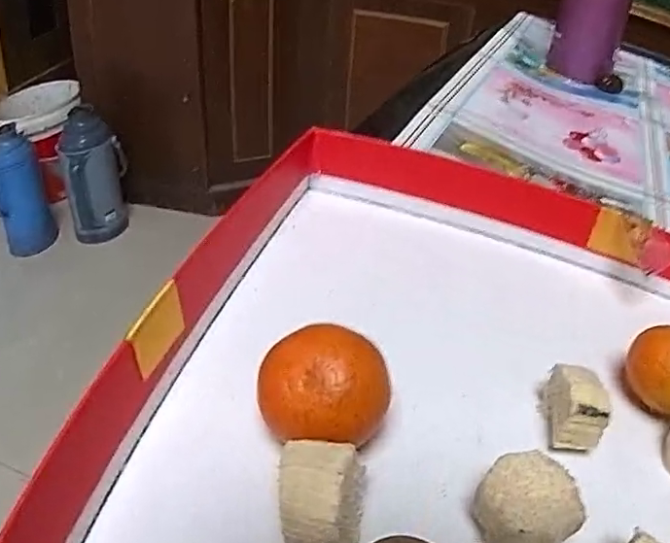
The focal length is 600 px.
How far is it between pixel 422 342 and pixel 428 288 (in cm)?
2.8

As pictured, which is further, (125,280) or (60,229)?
(60,229)

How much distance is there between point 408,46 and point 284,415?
4.323 feet

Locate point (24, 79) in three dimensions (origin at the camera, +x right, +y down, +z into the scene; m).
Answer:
(-1.019, -0.692, 1.731)

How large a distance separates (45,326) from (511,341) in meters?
1.311

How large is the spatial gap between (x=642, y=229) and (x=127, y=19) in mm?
1422

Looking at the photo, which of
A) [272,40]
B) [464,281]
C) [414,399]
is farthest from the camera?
[272,40]

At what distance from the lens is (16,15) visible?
5.217 ft

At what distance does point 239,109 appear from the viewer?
1474 mm

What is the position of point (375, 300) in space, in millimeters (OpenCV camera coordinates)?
(14, 10, 203)

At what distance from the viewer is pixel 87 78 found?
147.2 centimetres

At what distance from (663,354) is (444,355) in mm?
69

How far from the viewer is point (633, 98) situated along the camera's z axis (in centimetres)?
46.9

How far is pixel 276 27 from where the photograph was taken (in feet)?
4.480

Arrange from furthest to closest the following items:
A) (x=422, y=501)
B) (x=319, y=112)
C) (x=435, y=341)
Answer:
(x=319, y=112) > (x=435, y=341) > (x=422, y=501)

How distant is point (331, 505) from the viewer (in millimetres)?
114

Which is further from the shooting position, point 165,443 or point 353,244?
point 353,244

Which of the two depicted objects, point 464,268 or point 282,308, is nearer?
point 282,308

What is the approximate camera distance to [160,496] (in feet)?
0.455

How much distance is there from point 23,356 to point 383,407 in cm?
127.9

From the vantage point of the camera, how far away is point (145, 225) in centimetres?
159.2

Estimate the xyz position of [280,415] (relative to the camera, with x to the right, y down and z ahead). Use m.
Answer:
(-0.013, 0.033, 0.138)

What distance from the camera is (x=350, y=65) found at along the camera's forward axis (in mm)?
1398
